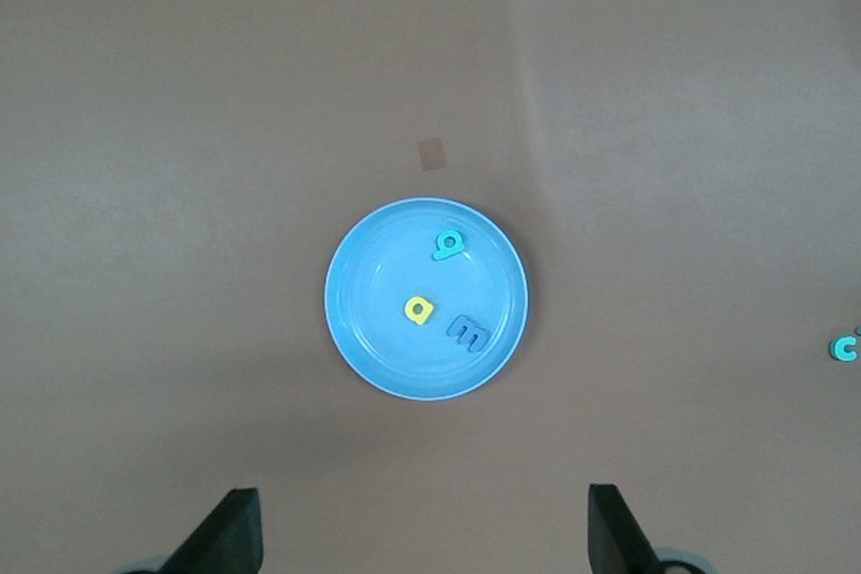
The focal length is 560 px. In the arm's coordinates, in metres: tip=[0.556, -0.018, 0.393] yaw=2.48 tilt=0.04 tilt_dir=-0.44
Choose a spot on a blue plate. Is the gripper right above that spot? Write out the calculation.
Blue plate: at (363, 345)
Where the gripper would land: (466, 311)
Offset right in the picture ≈ -0.103 m
Offset up in the picture ≈ -0.032 m
Picture right, in the arm's axes = (cos(yaw), sin(yaw)) = (cos(2.48), sin(2.48)) = (-0.789, 0.614)
Picture up, in the arm's axes = (-sin(yaw), cos(yaw)) = (-0.614, -0.789)
Move = offset right · picture right + offset up · picture up = -0.103 · (-0.789, 0.614) + (-0.032) · (-0.614, -0.789) = (0.101, -0.038) m
Target = tip + move = (0.556, -0.018) + (0.101, -0.038) = (0.657, -0.056) m
Distance to move = √(0.101² + (-0.038)²) = 0.108 m
Lined up (within 0.02 m)? 0.108 ≥ 0.02, so no
